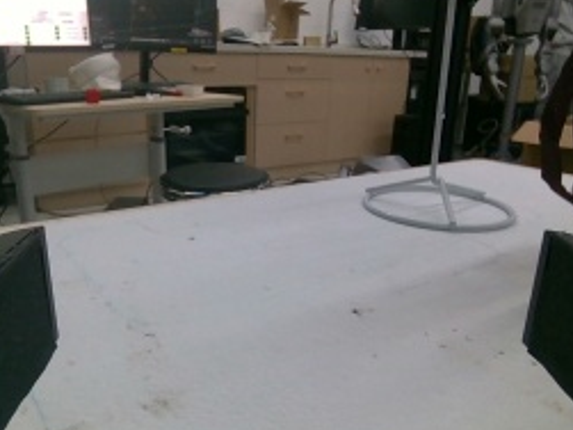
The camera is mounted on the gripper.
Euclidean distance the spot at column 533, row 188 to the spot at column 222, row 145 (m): 1.95
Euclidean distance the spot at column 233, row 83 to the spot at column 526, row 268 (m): 2.23
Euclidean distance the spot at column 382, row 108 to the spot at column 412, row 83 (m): 0.28
